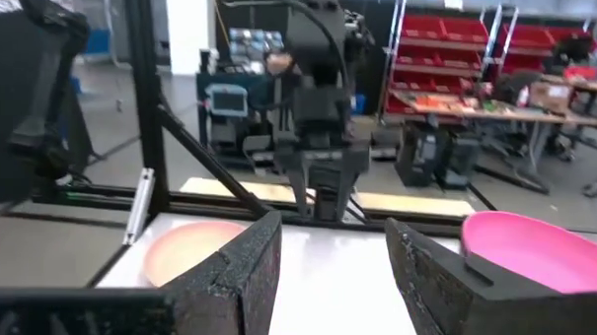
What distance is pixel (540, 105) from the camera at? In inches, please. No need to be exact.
106 in

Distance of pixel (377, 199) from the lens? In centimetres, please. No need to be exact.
77 cm

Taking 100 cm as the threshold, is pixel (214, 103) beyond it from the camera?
Yes

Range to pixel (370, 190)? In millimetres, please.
2546 mm

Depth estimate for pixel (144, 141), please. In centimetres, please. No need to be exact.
60 cm

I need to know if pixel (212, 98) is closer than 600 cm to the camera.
Yes

